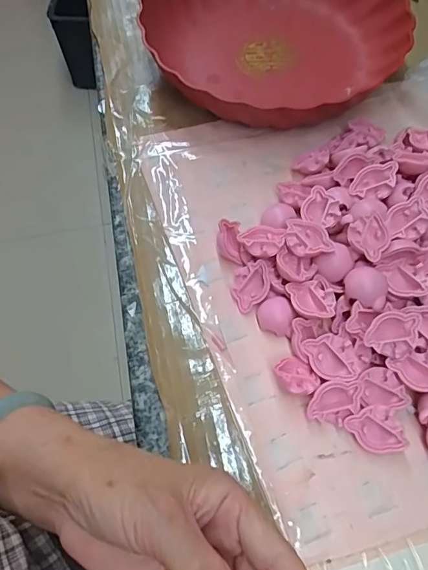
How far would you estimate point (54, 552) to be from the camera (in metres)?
0.30

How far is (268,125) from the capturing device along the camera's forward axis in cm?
39.6

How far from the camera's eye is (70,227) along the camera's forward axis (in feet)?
4.21

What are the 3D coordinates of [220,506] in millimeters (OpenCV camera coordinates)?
(3, 107, 218)

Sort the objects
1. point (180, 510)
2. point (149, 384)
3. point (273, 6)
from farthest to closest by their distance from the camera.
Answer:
point (273, 6), point (149, 384), point (180, 510)

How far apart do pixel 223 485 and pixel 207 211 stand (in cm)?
21.9

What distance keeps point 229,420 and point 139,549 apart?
0.11 m

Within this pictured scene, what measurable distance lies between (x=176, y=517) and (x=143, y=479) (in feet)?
0.08

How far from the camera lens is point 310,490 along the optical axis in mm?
277

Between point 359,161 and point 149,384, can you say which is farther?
point 359,161

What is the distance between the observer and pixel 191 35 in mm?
512

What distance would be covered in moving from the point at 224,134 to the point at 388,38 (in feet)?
0.63

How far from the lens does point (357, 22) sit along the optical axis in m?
0.47

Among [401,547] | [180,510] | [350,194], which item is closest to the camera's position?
[180,510]

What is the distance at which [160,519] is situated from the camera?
195 mm

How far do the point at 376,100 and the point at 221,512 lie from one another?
1.297ft

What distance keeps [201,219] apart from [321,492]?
0.22m

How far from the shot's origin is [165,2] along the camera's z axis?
48.1 cm

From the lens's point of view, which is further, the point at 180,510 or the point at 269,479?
the point at 269,479

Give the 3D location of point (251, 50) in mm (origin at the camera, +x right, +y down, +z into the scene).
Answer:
(38, -241, 463)

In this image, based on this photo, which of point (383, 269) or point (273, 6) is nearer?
point (383, 269)

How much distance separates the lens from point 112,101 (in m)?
0.44

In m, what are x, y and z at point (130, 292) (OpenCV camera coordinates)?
(-0.064, 0.006, 0.344)
